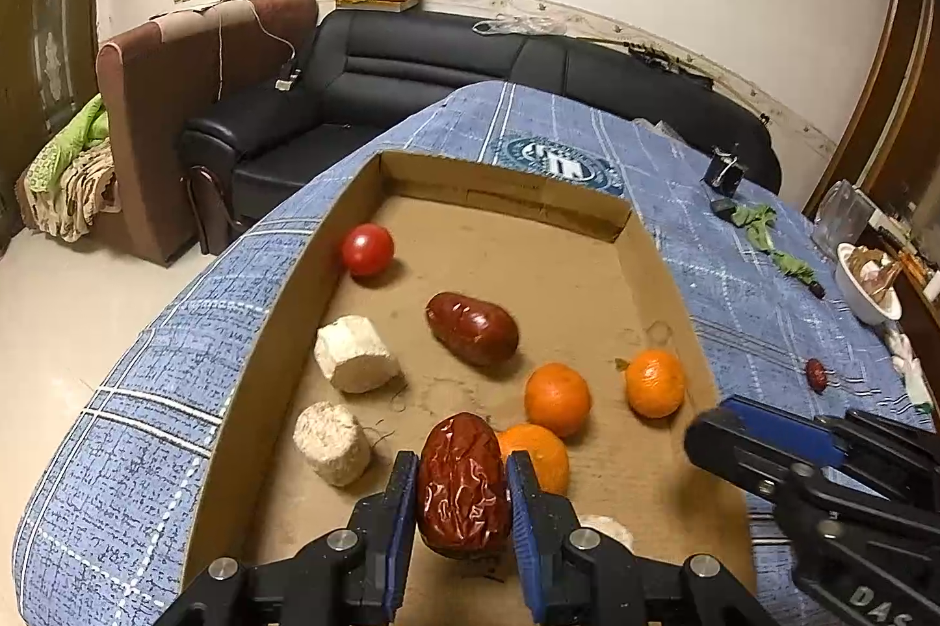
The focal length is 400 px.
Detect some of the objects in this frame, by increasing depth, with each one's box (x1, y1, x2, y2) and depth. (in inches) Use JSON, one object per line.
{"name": "brown sausage", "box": [417, 412, 511, 558], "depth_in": 3.9}
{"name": "white yam piece", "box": [293, 402, 371, 487], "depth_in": 5.1}
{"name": "white yam piece", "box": [579, 515, 635, 555], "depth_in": 5.4}
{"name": "white yam piece", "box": [314, 315, 400, 394], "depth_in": 6.2}
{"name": "brown sausage", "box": [426, 292, 519, 367], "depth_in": 7.0}
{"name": "red cherry tomato", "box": [341, 223, 395, 277], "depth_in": 8.2}
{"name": "green cloth", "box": [731, 204, 815, 286], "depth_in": 16.8}
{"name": "black leather sofa", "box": [178, 10, 781, 252], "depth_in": 46.0}

